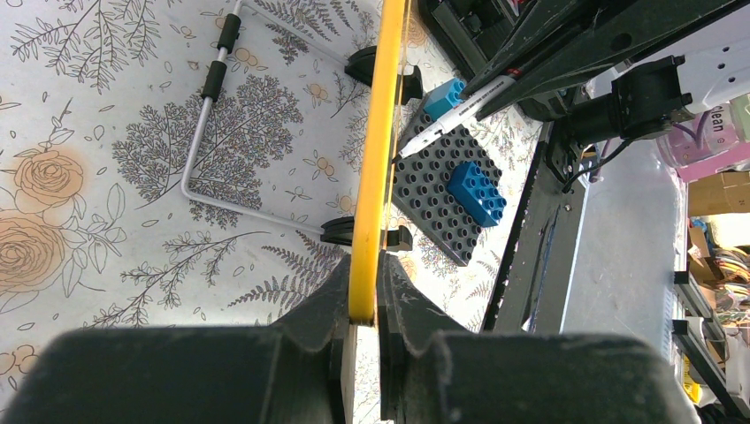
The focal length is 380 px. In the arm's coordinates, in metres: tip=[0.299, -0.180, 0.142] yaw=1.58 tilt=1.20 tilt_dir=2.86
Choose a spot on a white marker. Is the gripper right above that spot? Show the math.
White marker: at (456, 115)
Going straight down, the gripper lands at: (256, 279)
Offset right in the picture ≈ 0.066 m
Offset up in the picture ≈ 0.089 m
Picture right, in the arm's axes = (cos(yaw), sin(yaw)) = (cos(1.58), sin(1.58)) = (-0.009, 1.000)
Picture up, in the arm's axes = (-sin(yaw), cos(yaw)) = (-1.000, -0.009)
Move = offset right · picture right + offset up · picture up = 0.066 · (-0.009, 1.000) + 0.089 · (-1.000, -0.009) = (-0.090, 0.065) m
Goal = tip + move = (0.299, -0.180) + (-0.090, 0.065) = (0.209, -0.115) m
Distance to move = √((-0.090)² + 0.065²) = 0.111 m
Lined up (within 0.02 m)? 0.111 ≥ 0.02, so no
